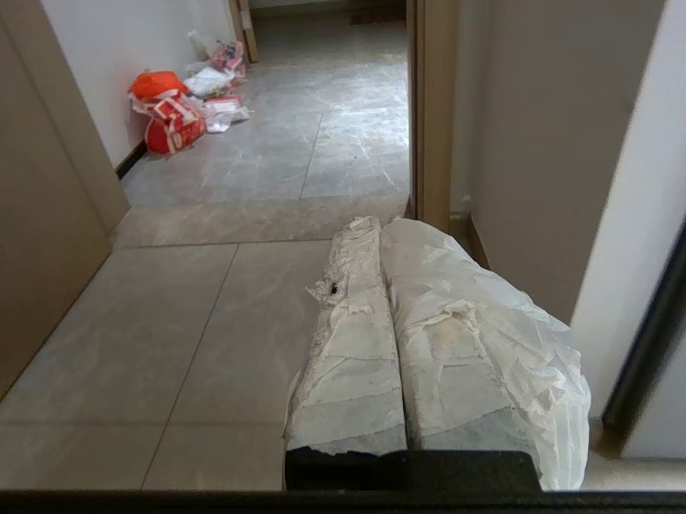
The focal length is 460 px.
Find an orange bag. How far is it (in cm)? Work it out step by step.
Location: (156, 84)
Opposite edges: (130, 87), (182, 83)
Size in the image = √((182 - 130)² + (87 - 83)²) = 52 px
True size ≈ 20.2 cm
Distance from the camera = focal length · true size / size in the image = 460 · 20.2 / 52 = 178.7 cm
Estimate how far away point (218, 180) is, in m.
1.729
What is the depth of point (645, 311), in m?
0.609
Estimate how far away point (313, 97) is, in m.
2.383
